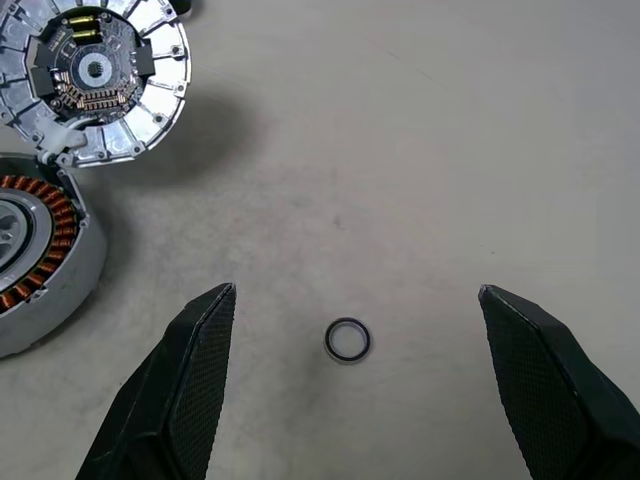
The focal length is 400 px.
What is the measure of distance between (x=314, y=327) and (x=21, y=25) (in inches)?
7.48

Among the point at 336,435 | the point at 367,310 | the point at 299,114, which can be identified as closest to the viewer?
the point at 336,435

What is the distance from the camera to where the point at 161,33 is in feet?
0.587

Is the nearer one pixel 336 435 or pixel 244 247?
pixel 336 435

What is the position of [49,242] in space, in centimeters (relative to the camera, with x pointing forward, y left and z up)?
(15.7, 10.7, -0.1)

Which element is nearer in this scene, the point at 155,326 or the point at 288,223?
the point at 155,326

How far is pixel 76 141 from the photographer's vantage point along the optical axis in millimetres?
180

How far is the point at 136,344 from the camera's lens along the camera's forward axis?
156 millimetres

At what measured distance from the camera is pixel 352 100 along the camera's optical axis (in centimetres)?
25.9

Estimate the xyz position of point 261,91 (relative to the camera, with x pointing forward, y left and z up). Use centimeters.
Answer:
(25.9, 3.5, 9.8)

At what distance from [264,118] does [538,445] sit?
217 millimetres

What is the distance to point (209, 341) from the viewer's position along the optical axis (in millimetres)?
83

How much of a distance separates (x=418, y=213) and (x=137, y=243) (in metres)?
0.140

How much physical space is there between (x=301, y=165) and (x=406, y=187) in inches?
2.33

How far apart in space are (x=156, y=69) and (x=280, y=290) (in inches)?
4.60

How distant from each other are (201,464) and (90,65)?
186mm

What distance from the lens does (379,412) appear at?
0.472ft

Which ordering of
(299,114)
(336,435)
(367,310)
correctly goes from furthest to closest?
(299,114), (367,310), (336,435)

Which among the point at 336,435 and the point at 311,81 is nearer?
the point at 336,435

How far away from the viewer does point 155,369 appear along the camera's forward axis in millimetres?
70

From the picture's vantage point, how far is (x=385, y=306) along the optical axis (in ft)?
0.563

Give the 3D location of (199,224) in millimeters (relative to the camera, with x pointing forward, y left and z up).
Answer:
(194, 57, 8)

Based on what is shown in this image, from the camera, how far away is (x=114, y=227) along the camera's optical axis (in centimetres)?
19.0
